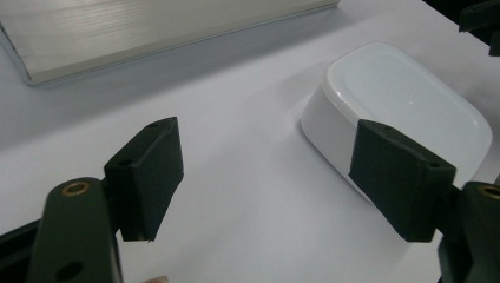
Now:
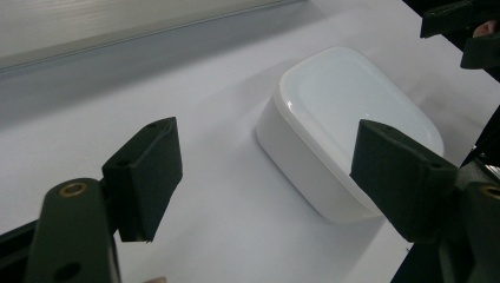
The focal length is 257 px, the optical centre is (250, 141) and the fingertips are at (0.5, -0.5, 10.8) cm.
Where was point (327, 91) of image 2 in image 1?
[371, 81]
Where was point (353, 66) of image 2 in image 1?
[393, 59]
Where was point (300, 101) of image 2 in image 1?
[347, 90]
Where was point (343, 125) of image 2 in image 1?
[390, 112]
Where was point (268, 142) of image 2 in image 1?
[312, 132]
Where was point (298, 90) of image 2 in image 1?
[345, 80]
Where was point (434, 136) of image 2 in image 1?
[482, 124]
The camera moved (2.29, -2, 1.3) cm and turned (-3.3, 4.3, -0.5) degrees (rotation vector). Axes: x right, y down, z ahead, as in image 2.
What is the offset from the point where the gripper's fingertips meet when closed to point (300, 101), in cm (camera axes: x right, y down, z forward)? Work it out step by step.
In image 1: (347, 90)
Lens distortion: small
With the camera's turn undone = (347, 90) rotated by (3.3, -4.3, 0.5) degrees = (327, 77)
Parallax in x = 327 − 300 = 27 px
Pixels from centre = 327 − 250 = 77 px
Depth = (focal length × move right − pixels from centre × move ahead) / parallax = (257 × 2.29 − 77 × 1.3) / 27 = (588.53 − 100.1) / 27 = 488.43 / 27 = 18.1 cm
Right of the camera = (x − centre x) × depth / focal length = (300 − 250) × 18.1 / 257 = 3.5 cm
Down from the camera = (y − centre y) × depth / focal length = (101 − 141) × 18.1 / 257 = -2.8 cm
Offset = (right, down, depth) − fingertips = (3.5, -2.8, 18.1) − (0.5, -0.5, 10.8) = (3.0, -2.3, 7.3) cm
Between the fingers? no
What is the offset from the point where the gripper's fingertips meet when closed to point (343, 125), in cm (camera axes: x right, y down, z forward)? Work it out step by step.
In image 1: (390, 112)
Lens distortion: small
With the camera's turn undone = (390, 112) rotated by (3.3, -4.3, 0.5) degrees = (367, 99)
Parallax in y = 99 − 125 = -26 px
Pixels from centre = 99 − 141 = -42 px
Depth = (focal length × move down − pixels from centre × move ahead) / parallax = (257 × (-2) − (-42) × 1.3) / (-26) = (-514 − (-54.6)) / (-26) = -459.4 / (-26) = 17.7 cm
Right of the camera = (x − centre x) × depth / focal length = (343 − 250) × 17.7 / 257 = 6.4 cm
Down from the camera = (y − centre y) × depth / focal length = (125 − 141) × 17.7 / 257 = -1.1 cm
Offset = (right, down, depth) − fingertips = (6.4, -1.1, 17.7) − (0.5, -0.5, 10.8) = (5.9, -0.6, 6.9) cm
Between the fingers? no
